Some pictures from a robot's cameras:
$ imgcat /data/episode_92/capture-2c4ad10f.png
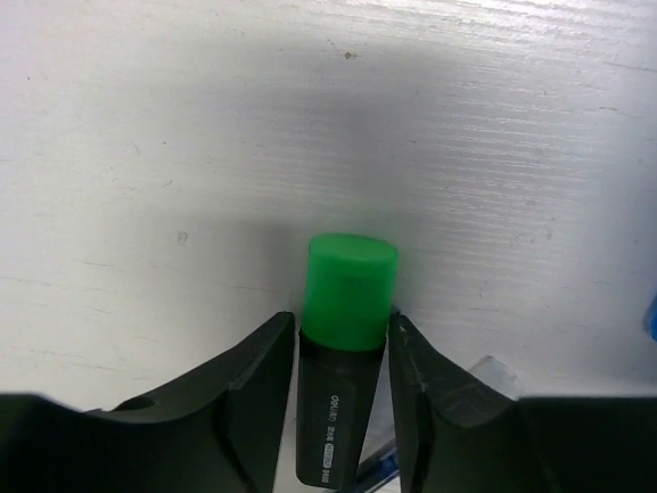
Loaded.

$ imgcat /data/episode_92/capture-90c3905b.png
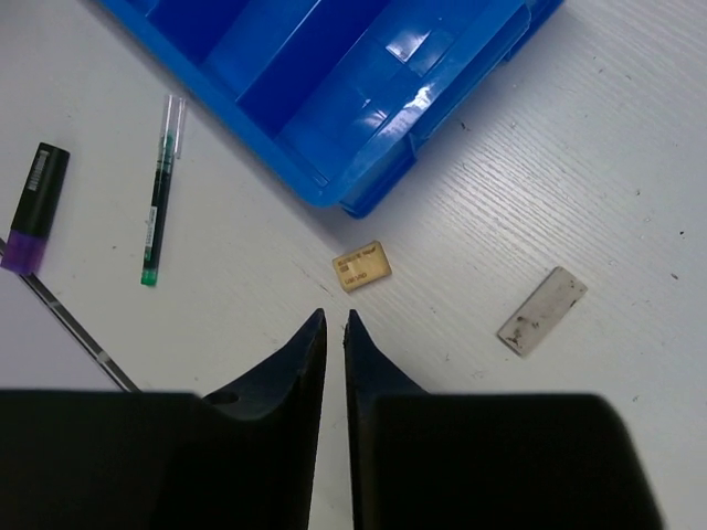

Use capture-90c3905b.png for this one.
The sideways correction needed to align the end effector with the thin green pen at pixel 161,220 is 139 mm left.
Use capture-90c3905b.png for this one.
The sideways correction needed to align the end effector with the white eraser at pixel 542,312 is 116 mm right.
